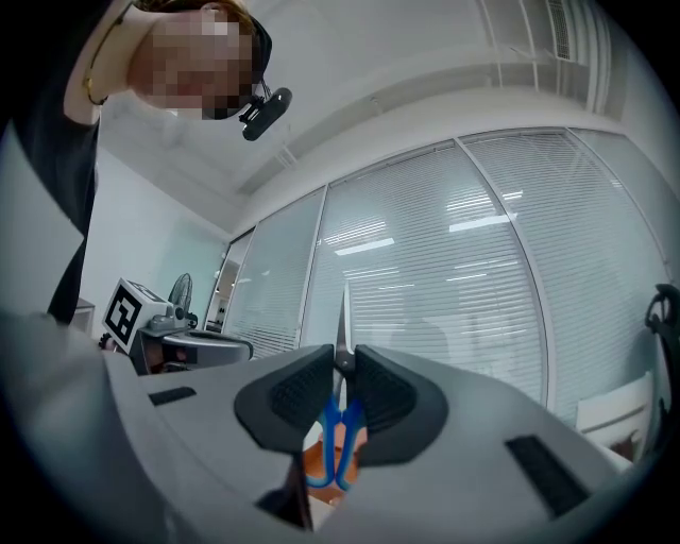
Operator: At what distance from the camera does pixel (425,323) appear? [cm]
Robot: It's 56.5 cm away.
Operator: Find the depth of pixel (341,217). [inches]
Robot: I'd estimate 40.8 in.
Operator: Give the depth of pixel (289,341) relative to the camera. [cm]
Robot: Estimated at 81.1 cm.
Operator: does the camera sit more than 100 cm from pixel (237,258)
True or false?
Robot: true
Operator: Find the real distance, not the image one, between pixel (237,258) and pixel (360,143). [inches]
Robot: Around 87.2 in, point to point.
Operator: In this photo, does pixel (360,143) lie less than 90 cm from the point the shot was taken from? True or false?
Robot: false
